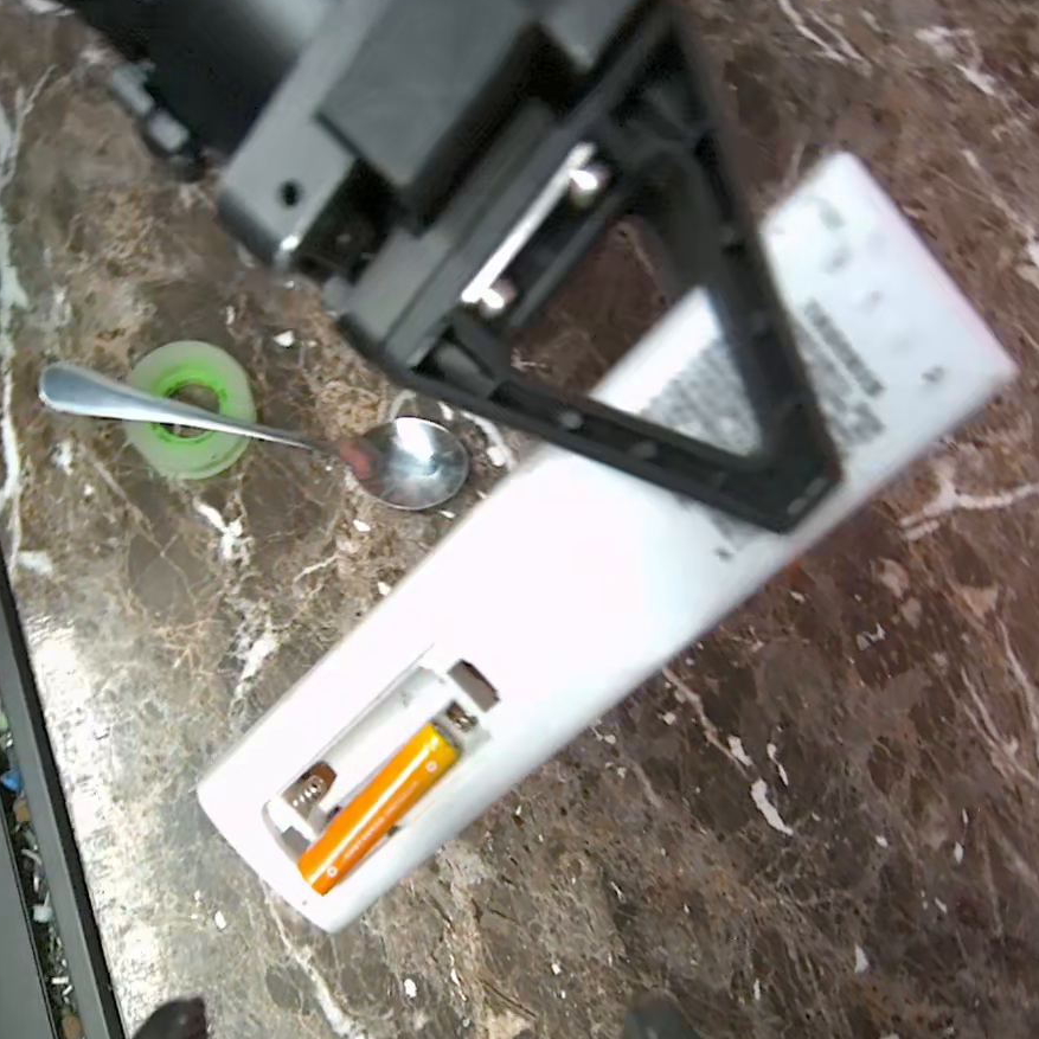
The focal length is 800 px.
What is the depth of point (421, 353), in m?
0.13
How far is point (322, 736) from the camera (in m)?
0.17
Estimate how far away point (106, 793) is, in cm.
29.5
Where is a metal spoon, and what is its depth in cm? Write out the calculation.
Location: (404, 459)
Edges: (44, 402), (467, 472)
Span in pixels = √((467 - 44)² + (472 - 402)²) = 429 px
Real span ≈ 16.4 cm
Depth = focal length × real span / span in pixels = 800 × 16.4 / 429 = 30.6 cm
